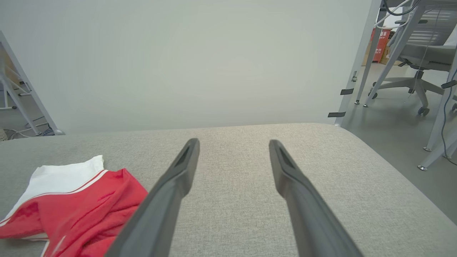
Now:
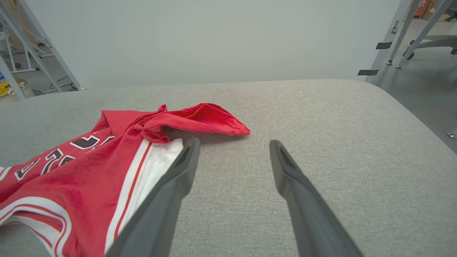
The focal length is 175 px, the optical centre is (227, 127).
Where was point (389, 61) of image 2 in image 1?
[356, 101]
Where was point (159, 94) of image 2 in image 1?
[136, 140]
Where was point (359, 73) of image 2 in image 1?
[328, 115]
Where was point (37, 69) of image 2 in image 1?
[14, 107]
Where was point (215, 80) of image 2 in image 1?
[196, 123]
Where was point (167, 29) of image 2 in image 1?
[150, 77]
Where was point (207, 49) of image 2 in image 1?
[188, 95]
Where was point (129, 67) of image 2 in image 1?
[110, 110]
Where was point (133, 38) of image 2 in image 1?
[116, 84]
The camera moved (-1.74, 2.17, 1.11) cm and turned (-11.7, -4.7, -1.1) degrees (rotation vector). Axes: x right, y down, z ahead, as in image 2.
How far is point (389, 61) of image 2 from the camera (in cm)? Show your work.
Match in image 1: (356, 101)
Lens distortion: too large to triangulate
Estimated depth ≈ 149.1 cm
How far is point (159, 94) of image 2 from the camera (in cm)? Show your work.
Match in image 1: (136, 140)
Lens distortion: small
Without the rotation = (136, 140) rotated by (11.7, 4.7, 1.1) degrees = (153, 103)
Shift in y = 103 − 94 = 9 px, too small to triangulate
Estimated depth ≈ 42.9 cm
